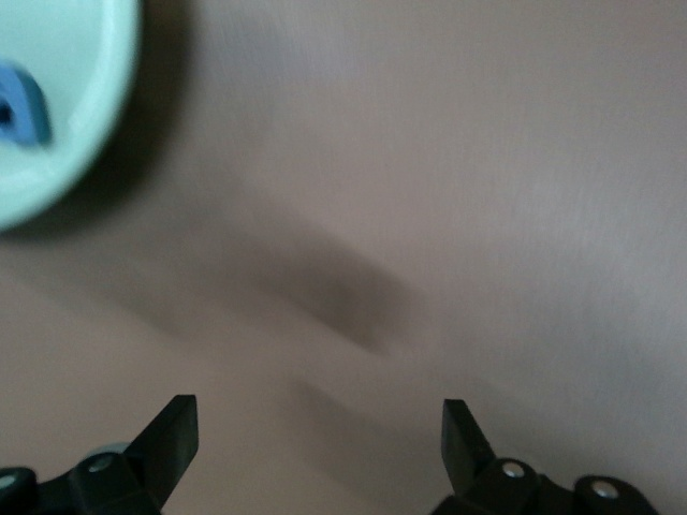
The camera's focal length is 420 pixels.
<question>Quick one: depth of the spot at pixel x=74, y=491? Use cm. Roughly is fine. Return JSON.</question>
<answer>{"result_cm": 10}</answer>
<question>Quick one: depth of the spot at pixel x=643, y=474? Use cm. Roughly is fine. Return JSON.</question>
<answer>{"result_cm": 21}</answer>
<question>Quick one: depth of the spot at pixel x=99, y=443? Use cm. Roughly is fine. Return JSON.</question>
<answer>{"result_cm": 23}</answer>
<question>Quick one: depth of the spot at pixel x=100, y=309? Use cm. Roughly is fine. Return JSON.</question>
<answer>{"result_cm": 21}</answer>
